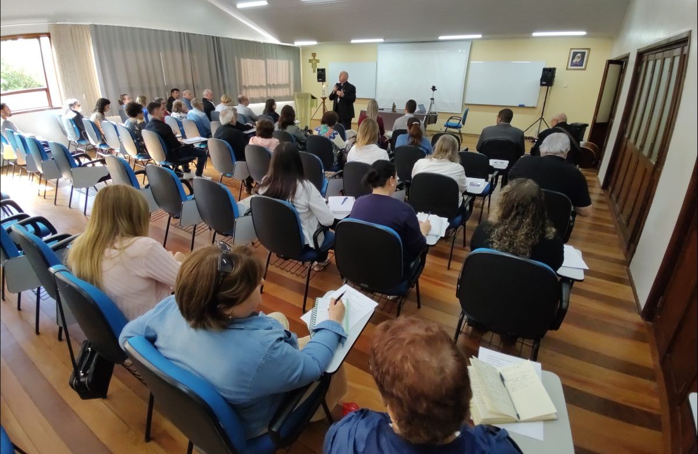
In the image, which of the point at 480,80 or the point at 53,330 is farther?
the point at 480,80

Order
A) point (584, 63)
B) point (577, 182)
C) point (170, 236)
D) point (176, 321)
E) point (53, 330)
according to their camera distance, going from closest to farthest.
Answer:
point (176, 321) < point (53, 330) < point (577, 182) < point (170, 236) < point (584, 63)

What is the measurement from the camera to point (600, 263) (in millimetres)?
3303

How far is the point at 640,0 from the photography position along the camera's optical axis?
4980 mm

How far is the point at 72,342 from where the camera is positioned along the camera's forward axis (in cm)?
228

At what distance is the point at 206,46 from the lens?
365 inches

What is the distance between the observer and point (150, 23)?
26.5ft

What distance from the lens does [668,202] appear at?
2.47 metres

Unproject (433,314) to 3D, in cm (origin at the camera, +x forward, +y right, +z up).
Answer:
(258, 60, -63)

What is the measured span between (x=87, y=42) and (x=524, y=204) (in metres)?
8.52

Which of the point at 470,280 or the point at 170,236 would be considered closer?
the point at 470,280

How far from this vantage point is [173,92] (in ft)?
26.0

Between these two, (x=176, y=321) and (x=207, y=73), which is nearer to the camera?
(x=176, y=321)

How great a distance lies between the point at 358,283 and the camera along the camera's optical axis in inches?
87.3

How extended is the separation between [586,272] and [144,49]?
9.27 metres

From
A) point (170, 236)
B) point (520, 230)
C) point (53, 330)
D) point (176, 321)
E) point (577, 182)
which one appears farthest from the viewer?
point (170, 236)

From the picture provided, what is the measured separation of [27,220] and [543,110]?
993cm

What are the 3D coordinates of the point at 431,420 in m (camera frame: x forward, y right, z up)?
(0.81, 0.19, -0.43)

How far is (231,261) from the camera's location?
108cm

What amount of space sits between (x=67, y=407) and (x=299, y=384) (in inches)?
59.3

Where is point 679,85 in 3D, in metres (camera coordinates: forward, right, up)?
(2.86, 2.62, 1.12)

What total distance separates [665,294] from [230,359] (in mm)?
2696

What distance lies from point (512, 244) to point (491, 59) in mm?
8892
